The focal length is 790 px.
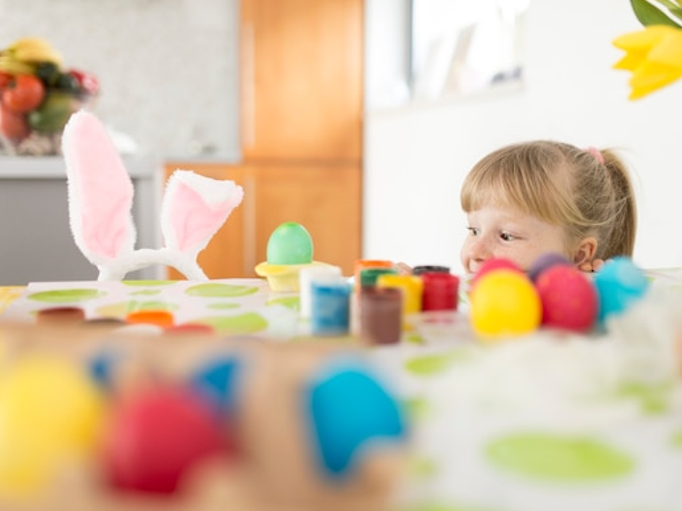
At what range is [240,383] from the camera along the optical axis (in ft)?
1.18

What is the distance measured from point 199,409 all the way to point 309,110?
3496mm

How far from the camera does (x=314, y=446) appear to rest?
1.08 ft

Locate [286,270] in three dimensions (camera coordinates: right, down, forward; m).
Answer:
(-0.06, 0.02, 0.87)

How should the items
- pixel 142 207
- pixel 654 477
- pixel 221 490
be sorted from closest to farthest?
pixel 221 490
pixel 654 477
pixel 142 207

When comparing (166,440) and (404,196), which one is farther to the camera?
(404,196)

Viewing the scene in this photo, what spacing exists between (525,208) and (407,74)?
2.67 m

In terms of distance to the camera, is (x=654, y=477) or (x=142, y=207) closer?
(x=654, y=477)

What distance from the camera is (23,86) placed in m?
1.81

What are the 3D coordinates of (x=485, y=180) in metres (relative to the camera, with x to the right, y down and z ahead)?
(0.26, -0.13, 1.39)

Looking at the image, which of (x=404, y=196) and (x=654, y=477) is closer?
(x=654, y=477)

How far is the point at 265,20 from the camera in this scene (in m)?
3.66

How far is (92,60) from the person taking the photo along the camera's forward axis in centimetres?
377

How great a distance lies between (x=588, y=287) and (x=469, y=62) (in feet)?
8.33

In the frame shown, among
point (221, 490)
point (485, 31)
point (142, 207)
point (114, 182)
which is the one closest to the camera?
point (221, 490)

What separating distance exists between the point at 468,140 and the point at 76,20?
206cm

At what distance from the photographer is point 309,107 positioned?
3.73m

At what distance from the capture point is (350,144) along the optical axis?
150 inches

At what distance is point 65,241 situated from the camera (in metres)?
1.77

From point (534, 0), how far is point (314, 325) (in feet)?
6.61

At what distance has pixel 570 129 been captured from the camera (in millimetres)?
2187

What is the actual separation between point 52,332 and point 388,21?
362 cm

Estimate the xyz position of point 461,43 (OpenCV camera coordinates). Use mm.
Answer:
(489, -862, 3197)
